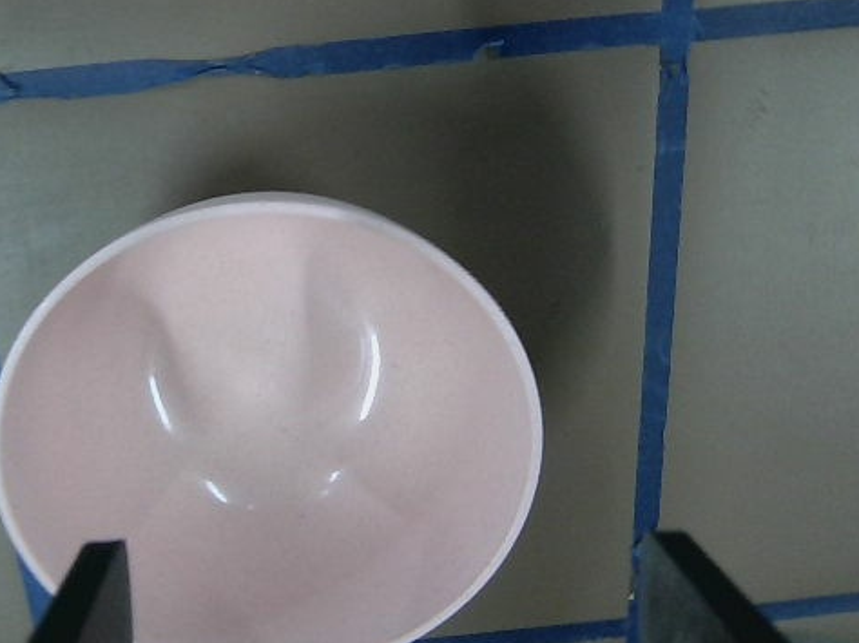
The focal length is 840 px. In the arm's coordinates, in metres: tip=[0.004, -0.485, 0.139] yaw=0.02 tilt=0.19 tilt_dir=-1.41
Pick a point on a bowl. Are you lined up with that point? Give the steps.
Bowl: pixel (267, 392)
Going straight down, the gripper lands at: (342, 320)
Offset right in the picture ≈ -0.027 m
Offset up in the picture ≈ -0.028 m
Picture right, in the arm's axes = (cos(yaw), sin(yaw)) = (cos(0.02), sin(0.02)) = (1.000, 0.020)
Picture up, in the arm's axes = (-sin(yaw), cos(yaw)) = (-0.020, 1.000)
Move = offset right × picture right + offset up × picture up = -0.027 × (1.000, 0.020) + (-0.028) × (-0.020, 1.000) = (-0.026, -0.029) m
Target = tip + move = (0.004, -0.485) + (-0.026, -0.029) = (-0.022, -0.514) m
Length of the move = √((-0.026)² + (-0.029)²) = 0.039 m
Lined up (within 0.02 m)? 0.039 ≥ 0.02, so no
